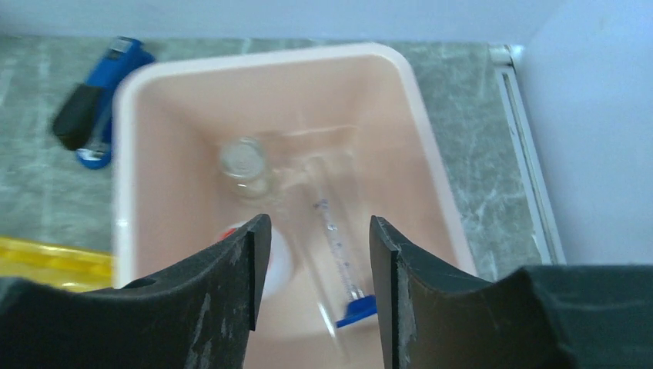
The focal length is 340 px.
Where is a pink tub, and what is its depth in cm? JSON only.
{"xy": [420, 146], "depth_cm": 24.3}
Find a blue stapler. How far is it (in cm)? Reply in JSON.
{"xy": [96, 115], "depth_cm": 32.6}
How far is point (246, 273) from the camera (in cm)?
10.9
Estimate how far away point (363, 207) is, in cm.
36.1
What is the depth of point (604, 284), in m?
0.033
